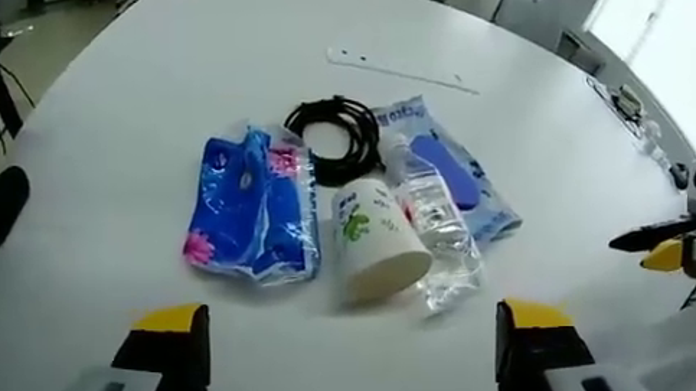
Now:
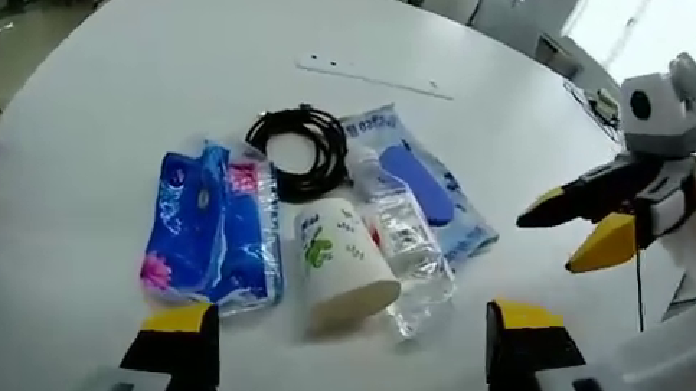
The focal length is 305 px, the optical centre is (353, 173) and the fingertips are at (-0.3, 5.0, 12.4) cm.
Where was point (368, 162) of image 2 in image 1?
[399, 147]
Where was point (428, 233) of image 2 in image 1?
[456, 212]
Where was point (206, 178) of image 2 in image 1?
[250, 160]
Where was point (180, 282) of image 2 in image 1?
[223, 256]
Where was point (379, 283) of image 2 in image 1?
[413, 253]
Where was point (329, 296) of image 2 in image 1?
[364, 267]
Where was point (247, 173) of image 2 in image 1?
[286, 157]
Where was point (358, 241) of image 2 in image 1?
[392, 216]
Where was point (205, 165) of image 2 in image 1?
[248, 149]
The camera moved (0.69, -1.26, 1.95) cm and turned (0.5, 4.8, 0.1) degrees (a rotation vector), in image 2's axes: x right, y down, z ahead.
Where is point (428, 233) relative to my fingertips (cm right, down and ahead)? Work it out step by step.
Same point in image 1: (456, 212)
Lens distortion: small
Without the rotation = (456, 212) rotated by (-0.5, -4.8, -0.1) degrees = (428, 214)
Disparity in y = 214 - 233 = -19 px
Pixels from centre = 214 - 173 = 41 px
Depth = (focal length × move down - pixels from centre × move ahead) / disparity = (305 × (-1.26) - 41 × 1.95) / (-19) = (-384.3 - 79.95) / (-19) = -464.25 / (-19) = 24.4 cm
Right of the camera ≈ 6.2 cm
Down from the camera ≈ 4.9 cm
From the fingertips = (right, down, depth) - fingertips = (6.2, 4.9, 24.4) - (-0.3, 5.0, 12.4) = (6.5, -0.1, 12.0) cm
Between the fingers? no
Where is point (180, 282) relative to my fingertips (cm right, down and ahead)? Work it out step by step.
Same point in image 1: (223, 256)
Lens distortion: too large to triangulate
Depth ≈ 18.5 cm
Right of the camera ≈ -12.5 cm
Down from the camera ≈ 7.8 cm
From the fingertips = (right, down, depth) - fingertips = (-12.5, 7.8, 18.5) - (-0.3, 5.0, 12.4) = (-12.2, 2.8, 6.1) cm
Between the fingers? no
